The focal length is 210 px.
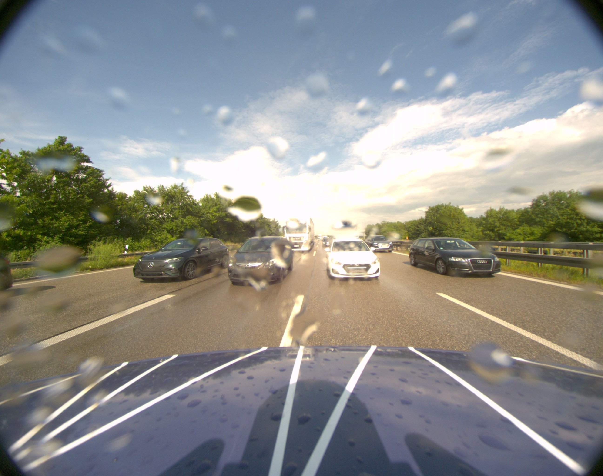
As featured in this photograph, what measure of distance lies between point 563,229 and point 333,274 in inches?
1460

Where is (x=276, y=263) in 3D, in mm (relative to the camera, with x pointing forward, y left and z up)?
(7212, 882, -803)

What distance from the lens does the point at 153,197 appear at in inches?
1056

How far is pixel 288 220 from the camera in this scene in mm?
22148

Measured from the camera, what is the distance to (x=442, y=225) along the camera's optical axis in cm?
5928

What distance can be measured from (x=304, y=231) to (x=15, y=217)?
20.0 m

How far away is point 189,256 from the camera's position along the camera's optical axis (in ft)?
27.3

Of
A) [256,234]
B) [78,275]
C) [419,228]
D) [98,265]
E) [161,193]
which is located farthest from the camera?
[419,228]

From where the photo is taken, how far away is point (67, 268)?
11.3 m

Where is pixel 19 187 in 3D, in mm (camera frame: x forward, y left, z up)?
(13943, 18627, 3461)

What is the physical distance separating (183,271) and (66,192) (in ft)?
44.7

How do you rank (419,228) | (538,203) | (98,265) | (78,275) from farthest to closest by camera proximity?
1. (419,228)
2. (538,203)
3. (98,265)
4. (78,275)

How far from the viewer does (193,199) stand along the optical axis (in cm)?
3186

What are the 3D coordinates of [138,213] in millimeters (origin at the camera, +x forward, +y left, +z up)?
(22327, 17311, 2850)

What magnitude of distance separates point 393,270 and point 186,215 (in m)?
27.8

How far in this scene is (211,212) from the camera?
3272 centimetres

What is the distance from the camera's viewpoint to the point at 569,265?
6595 millimetres

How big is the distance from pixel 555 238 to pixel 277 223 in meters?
66.9

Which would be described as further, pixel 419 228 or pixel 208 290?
pixel 419 228

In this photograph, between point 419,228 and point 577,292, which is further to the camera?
point 419,228

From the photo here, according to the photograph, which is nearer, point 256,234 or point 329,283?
point 329,283

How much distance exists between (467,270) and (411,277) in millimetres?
1780

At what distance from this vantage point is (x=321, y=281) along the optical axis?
7.96 meters
